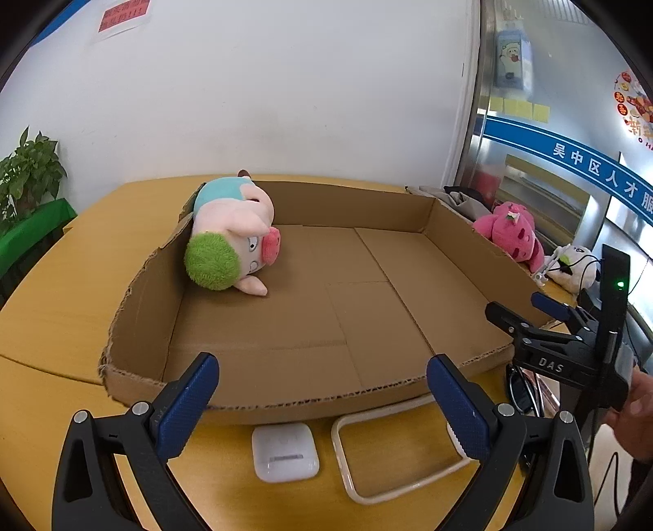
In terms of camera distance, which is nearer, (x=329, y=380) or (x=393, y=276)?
(x=329, y=380)

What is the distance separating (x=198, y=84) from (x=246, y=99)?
181mm

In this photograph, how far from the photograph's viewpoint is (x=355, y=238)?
423 millimetres

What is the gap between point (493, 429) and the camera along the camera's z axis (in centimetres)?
5.3

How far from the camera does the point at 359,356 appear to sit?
22.4 centimetres

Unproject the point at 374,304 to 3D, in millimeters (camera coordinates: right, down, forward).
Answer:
(61, 27, 290)

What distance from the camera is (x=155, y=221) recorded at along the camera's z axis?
412mm

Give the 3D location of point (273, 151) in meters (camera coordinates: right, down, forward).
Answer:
(-0.170, -0.447, 0.769)

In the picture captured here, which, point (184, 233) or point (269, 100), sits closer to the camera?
point (184, 233)

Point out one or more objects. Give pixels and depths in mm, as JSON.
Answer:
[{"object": "cardboard tray", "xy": [285, 404], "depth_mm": 123}, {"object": "white earbud case", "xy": [284, 451], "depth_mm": 132}]

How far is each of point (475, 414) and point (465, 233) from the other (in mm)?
401

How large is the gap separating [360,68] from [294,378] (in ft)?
3.076

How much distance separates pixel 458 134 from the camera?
83.0cm

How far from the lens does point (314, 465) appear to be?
0.131m

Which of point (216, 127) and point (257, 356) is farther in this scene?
point (216, 127)

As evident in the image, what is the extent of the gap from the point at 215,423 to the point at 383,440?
124 millimetres

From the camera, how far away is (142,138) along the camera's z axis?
599mm

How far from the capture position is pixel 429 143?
0.847 meters
